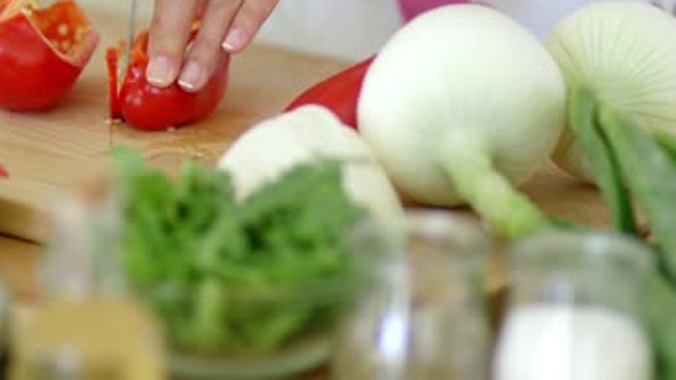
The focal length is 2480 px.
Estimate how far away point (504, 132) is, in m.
1.49
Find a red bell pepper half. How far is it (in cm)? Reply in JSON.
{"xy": [28, 47], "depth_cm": 169.9}
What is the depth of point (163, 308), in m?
1.25
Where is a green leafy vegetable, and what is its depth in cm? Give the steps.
Location: (238, 253)
Opposite edges: (124, 234), (357, 273)
Size in pixels = sqrt((357 - 124)^2 + (273 - 234)^2) = 236 px
True size: about 12.1 cm
Distance from the camera = focal length * true size / size in pixels = 2480 * 12.1 / 236 = 127.2 cm
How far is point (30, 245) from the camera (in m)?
1.49
